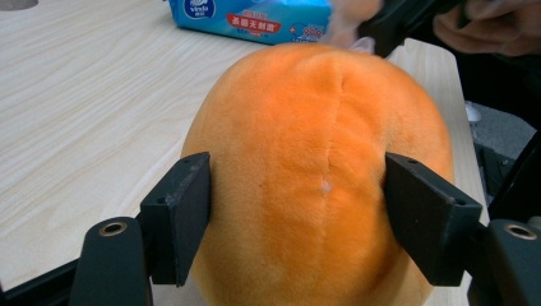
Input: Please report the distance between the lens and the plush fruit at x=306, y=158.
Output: About 81 mm.
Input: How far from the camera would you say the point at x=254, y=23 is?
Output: About 306 mm.
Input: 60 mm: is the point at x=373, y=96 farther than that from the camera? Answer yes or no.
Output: Yes.
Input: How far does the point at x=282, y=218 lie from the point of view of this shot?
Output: About 78 mm.
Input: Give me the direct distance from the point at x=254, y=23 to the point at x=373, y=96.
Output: About 255 mm.
